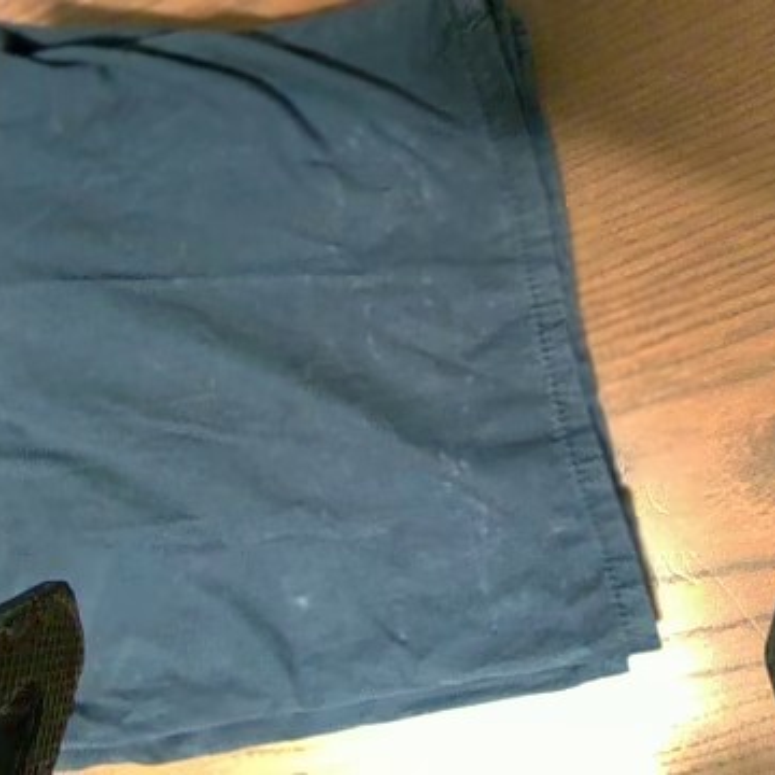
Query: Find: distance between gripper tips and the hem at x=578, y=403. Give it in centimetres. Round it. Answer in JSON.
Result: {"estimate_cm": 19}
